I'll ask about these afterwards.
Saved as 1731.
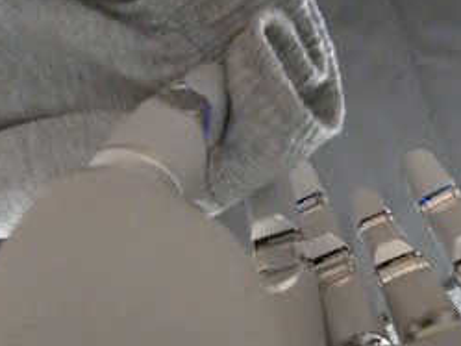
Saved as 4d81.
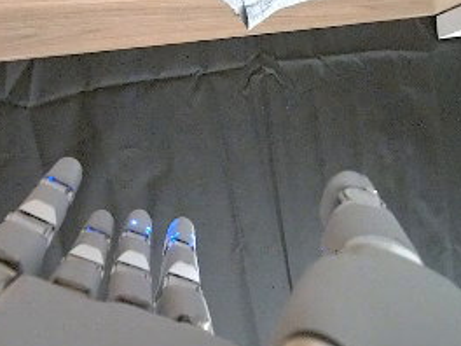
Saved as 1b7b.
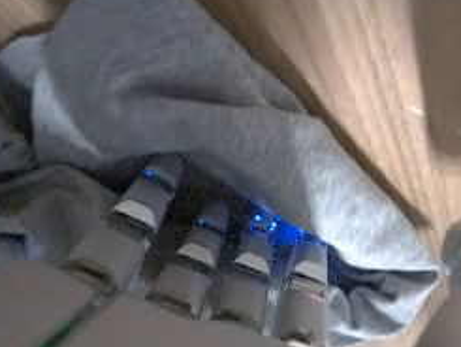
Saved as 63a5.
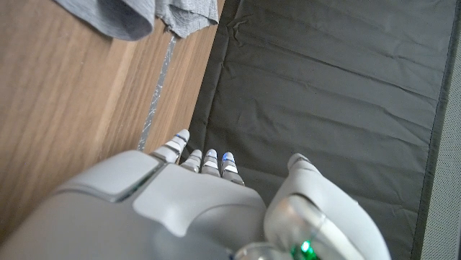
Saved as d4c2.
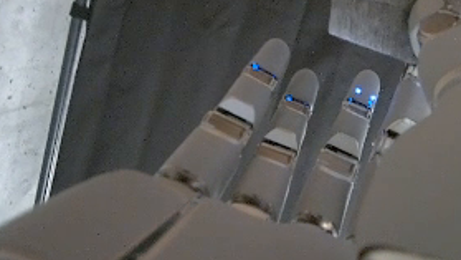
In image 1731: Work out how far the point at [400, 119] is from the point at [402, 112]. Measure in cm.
1.0cm.
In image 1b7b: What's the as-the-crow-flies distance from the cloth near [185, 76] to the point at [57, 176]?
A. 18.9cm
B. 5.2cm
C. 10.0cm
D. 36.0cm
B. 5.2cm
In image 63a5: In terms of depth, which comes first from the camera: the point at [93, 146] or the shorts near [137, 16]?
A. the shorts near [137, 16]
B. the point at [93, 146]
A. the shorts near [137, 16]
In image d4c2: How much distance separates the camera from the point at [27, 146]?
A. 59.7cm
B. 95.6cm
B. 95.6cm
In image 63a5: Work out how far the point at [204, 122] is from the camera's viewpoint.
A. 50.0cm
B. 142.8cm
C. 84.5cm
A. 50.0cm
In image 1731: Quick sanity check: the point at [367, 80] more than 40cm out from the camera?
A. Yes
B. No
A. Yes
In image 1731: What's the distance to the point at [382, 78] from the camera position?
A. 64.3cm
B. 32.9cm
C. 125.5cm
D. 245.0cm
A. 64.3cm
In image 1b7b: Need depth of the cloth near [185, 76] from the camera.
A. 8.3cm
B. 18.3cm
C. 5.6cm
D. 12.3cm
D. 12.3cm
